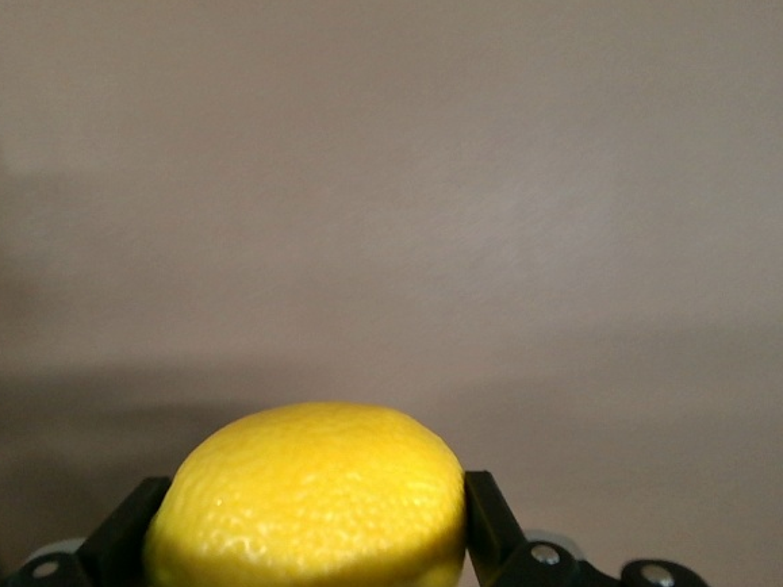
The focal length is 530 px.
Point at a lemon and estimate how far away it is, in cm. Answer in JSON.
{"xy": [313, 506], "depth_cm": 11.8}
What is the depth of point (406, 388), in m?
0.28
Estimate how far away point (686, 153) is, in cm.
29.3
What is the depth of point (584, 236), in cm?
28.3
